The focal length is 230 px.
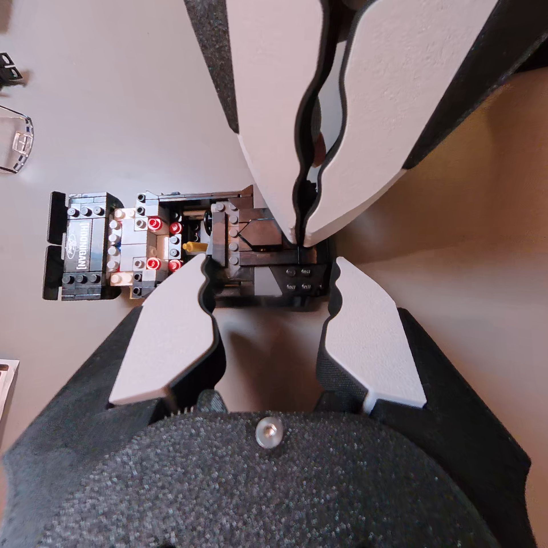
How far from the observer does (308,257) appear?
12.2 cm

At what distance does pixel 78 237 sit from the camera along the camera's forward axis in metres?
0.137

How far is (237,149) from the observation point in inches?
6.50

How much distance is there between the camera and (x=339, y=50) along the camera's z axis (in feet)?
0.540

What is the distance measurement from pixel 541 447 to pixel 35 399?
31.3cm

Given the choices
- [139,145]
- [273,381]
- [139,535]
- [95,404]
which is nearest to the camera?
[139,535]

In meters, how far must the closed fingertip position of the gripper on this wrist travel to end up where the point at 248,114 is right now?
0.080

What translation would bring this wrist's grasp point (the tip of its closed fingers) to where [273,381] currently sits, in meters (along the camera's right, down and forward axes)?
(0.001, 0.077, 0.001)

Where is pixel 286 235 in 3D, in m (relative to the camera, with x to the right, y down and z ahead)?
(0.006, -0.019, 0.116)

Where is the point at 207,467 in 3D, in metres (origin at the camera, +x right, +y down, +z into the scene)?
(-0.013, 0.037, 0.044)

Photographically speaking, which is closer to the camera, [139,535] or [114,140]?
[139,535]

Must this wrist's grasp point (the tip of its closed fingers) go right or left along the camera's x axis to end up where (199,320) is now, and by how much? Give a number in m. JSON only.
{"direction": "left", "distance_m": 0.025}

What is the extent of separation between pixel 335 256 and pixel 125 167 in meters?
0.168

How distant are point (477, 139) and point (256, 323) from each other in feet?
0.607

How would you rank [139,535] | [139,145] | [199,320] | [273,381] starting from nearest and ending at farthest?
[139,535] < [199,320] < [273,381] < [139,145]

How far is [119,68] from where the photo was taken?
0.600 ft

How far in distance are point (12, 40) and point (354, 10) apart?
30.6cm

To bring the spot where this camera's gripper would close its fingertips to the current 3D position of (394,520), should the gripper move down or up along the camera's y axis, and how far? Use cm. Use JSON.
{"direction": "down", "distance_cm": 5.1}

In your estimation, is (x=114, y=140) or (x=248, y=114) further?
(x=114, y=140)

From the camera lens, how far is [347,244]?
14.9 centimetres

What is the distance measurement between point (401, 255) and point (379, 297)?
0.067 m

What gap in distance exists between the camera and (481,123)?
0.487ft

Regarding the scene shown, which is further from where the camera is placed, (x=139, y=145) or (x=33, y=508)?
(x=139, y=145)

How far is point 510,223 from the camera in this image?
0.460 ft

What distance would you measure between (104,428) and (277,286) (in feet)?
0.286

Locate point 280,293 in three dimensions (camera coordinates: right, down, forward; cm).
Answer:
(0.4, 1.1, 12.4)

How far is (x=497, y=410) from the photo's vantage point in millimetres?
130
